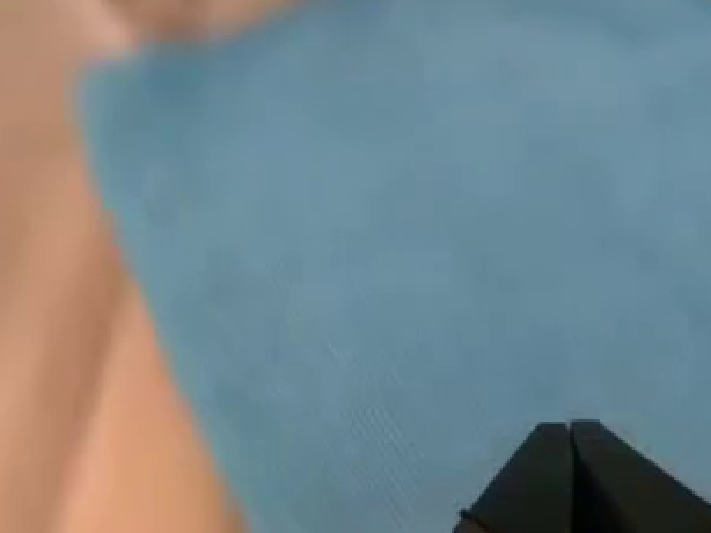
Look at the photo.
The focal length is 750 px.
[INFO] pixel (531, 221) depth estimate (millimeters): 201
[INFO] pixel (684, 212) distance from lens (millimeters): 184
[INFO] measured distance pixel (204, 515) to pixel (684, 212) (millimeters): 139
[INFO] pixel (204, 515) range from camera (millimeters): 179
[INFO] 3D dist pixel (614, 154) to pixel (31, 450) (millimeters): 177
